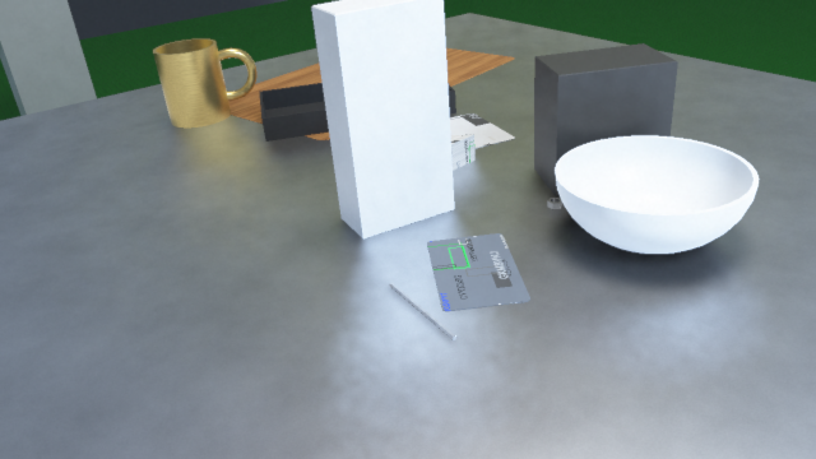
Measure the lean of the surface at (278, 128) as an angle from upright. Around 0 deg.
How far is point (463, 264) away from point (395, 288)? Around 5.2 cm.
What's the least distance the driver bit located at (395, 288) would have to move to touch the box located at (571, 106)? Around 16.5 cm.
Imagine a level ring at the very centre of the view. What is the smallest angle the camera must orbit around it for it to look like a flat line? Around 28 deg.
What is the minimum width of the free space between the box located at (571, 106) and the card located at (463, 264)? Around 7.1 cm.
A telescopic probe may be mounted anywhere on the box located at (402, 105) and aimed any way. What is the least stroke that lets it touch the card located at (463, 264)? Around 3.2 cm.
